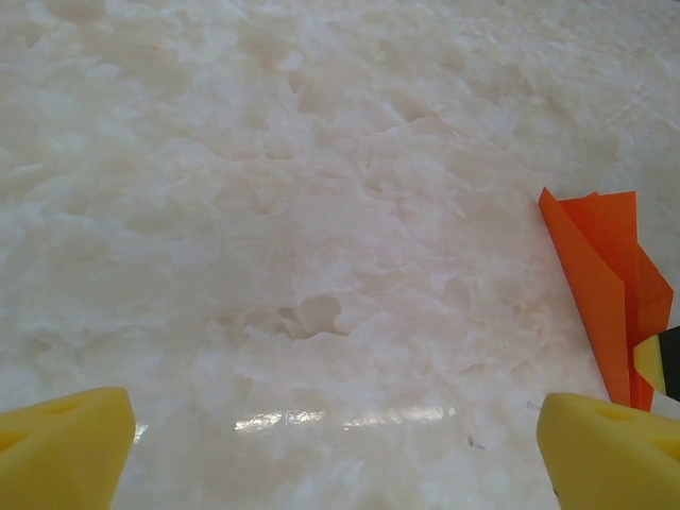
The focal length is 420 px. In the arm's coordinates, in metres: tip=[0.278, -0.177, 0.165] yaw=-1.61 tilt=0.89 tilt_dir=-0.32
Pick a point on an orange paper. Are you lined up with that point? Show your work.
Orange paper: at (622, 292)
Spot straight below the gripper: (244, 421)
Gap right in the image ~ 0.227 m
Gap up in the image ~ 0.080 m
Image right, in the arm's axes = (cos(yaw), sin(yaw)) = (cos(-1.61), sin(-1.61)) = (-0.039, -0.999)
Image up, in the arm's axes = (-sin(yaw), cos(yaw)) = (0.999, -0.039)
Move = gap right * image right + gap up * image up = 0.227 * (-0.039, -0.999) + 0.080 * (0.999, -0.039) = (0.071, -0.230) m
Goal = tip + move = (0.278, -0.177) + (0.071, -0.230) = (0.349, -0.407) m
Distance to move = sqrt(0.071**2 + (-0.230)**2) = 0.241 m
Lined up (within 0.02 m)? 0.241 >= 0.02, so no
